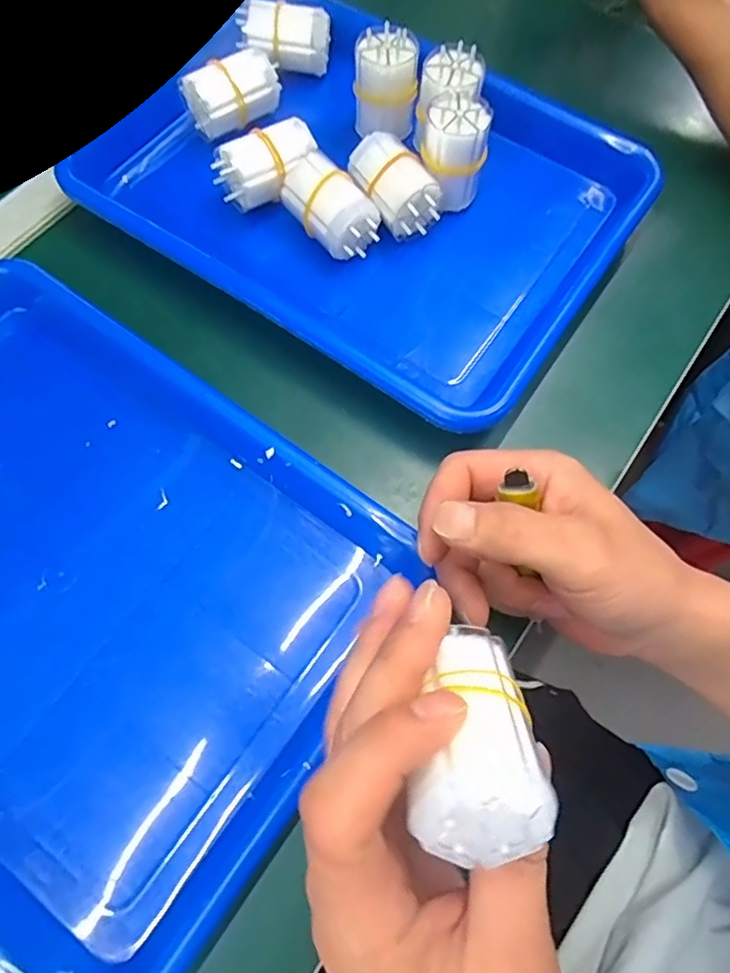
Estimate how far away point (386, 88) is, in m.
0.377
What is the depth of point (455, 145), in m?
0.354
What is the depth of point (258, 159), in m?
0.358
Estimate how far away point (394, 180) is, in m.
0.365
